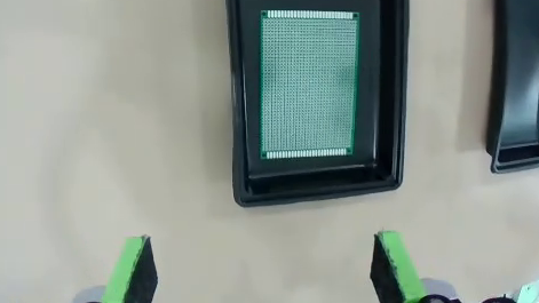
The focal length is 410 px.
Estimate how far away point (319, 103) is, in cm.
33.4
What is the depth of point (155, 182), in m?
0.334
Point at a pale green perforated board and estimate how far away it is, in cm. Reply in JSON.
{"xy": [310, 47], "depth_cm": 32.1}
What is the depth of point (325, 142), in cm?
34.3
